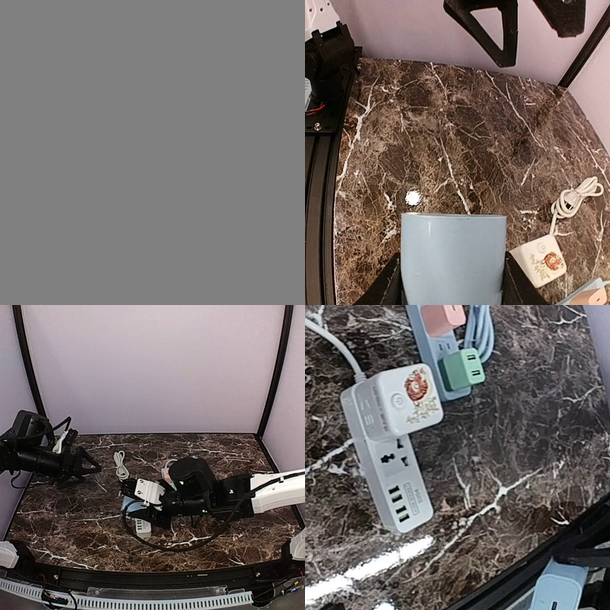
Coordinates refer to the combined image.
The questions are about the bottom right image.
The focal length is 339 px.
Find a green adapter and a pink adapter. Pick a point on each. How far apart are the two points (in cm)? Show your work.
Green adapter: pixel (463, 369), depth ≈ 36.0 cm
Pink adapter: pixel (442, 310), depth ≈ 35.2 cm
Gap across the image ≈ 7.0 cm
Depth gap = 36.0 - 35.2 = 0.8 cm
Total distance = sqrt(gap across the image^2 + depth gap^2) = sqrt(7.0^2 + 0.8^2) = 7.0 cm
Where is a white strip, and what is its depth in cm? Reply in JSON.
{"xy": [389, 436], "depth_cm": 28.9}
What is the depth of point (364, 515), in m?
0.338
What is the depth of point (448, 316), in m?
0.352
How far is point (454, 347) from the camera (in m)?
0.409
